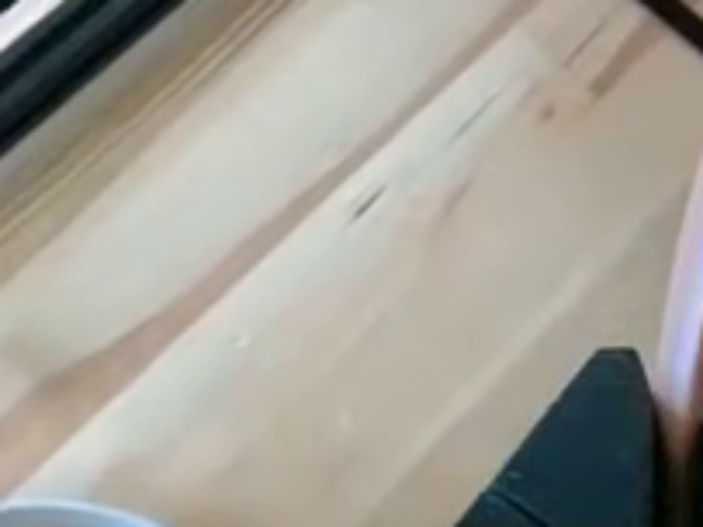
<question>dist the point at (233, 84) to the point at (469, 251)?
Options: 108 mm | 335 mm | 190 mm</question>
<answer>108 mm</answer>
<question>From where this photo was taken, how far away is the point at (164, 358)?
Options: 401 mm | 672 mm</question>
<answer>401 mm</answer>
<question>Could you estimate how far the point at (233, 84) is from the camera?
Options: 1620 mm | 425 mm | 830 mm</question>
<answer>425 mm</answer>
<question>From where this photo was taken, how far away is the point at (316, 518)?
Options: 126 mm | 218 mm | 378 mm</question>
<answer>378 mm</answer>
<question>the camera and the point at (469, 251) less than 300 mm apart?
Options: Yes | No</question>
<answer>No</answer>
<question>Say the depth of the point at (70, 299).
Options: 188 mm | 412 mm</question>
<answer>412 mm</answer>
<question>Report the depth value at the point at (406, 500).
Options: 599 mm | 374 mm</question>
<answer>374 mm</answer>
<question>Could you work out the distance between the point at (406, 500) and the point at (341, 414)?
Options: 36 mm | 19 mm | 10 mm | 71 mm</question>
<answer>36 mm</answer>
